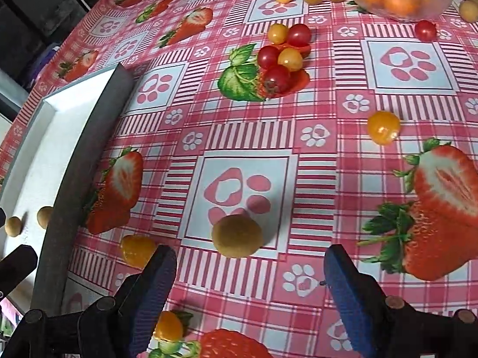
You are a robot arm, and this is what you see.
The real width of the tan round fruit is roughly 2.8 centimetres.
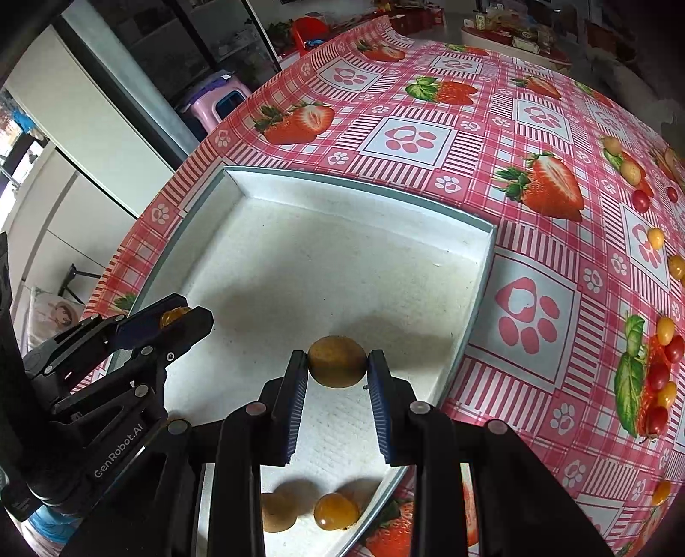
The real width of the brown fruit is roughly 2.6 centimetres.
